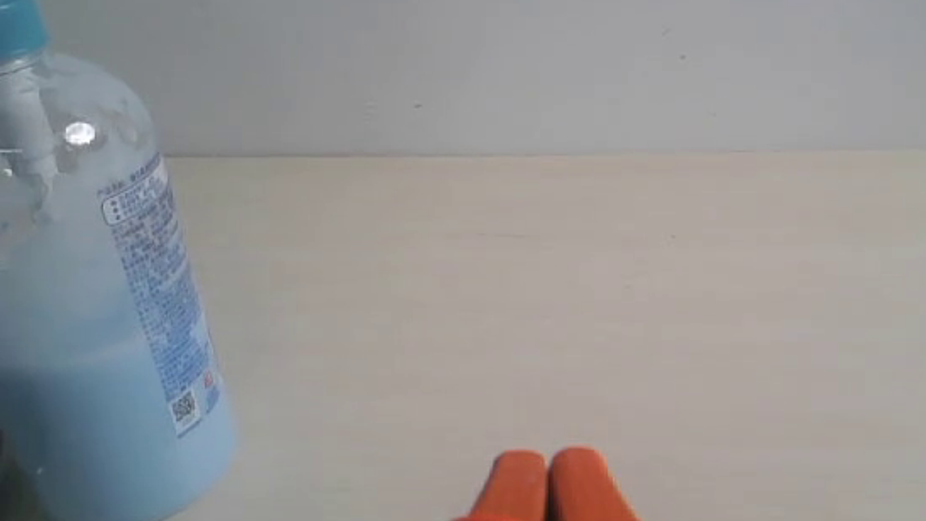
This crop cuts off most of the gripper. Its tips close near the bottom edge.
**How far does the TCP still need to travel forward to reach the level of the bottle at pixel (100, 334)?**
188 mm.

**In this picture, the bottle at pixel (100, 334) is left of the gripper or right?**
Left.

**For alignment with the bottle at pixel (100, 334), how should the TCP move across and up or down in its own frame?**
162 mm left and 54 mm down.

